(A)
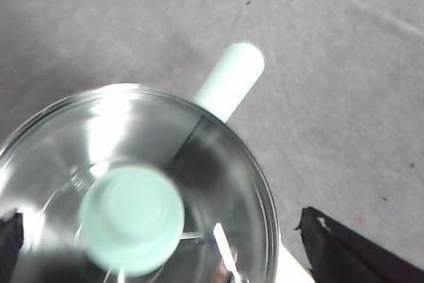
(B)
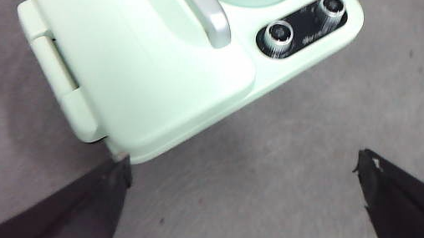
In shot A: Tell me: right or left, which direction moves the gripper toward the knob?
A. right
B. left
B.
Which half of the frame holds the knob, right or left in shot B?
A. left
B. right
B.
